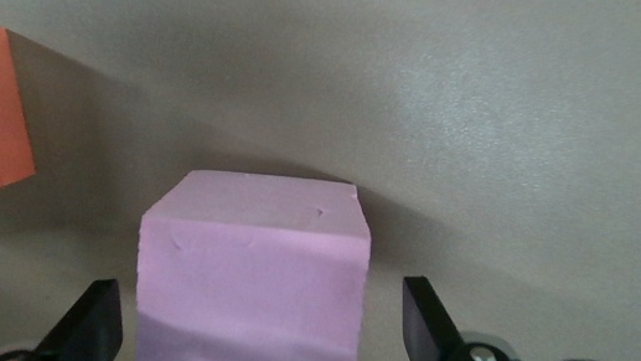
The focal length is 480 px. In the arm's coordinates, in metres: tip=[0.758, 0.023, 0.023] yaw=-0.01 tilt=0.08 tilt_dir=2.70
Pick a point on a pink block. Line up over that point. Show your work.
Pink block: at (254, 262)
Where the gripper would land: (262, 284)
Gap right in the image ≈ 0.003 m
Gap up in the image ≈ 0.022 m
Image right, in the arm's axes = (cos(yaw), sin(yaw)) = (cos(-0.01), sin(-0.01)) = (1.000, -0.010)
Image up, in the arm's axes = (-sin(yaw), cos(yaw)) = (0.010, 1.000)
Move = gap right × image right + gap up × image up = 0.003 × (1.000, -0.010) + 0.022 × (0.010, 1.000) = (0.003, 0.022) m
New position = tip + move = (0.758, 0.023) + (0.003, 0.022) = (0.761, 0.045) m
Distance to move = √(0.003² + 0.022²) = 0.022 m
Lined up before moving (within 0.02 m)? 0.022 ≥ 0.02, so no
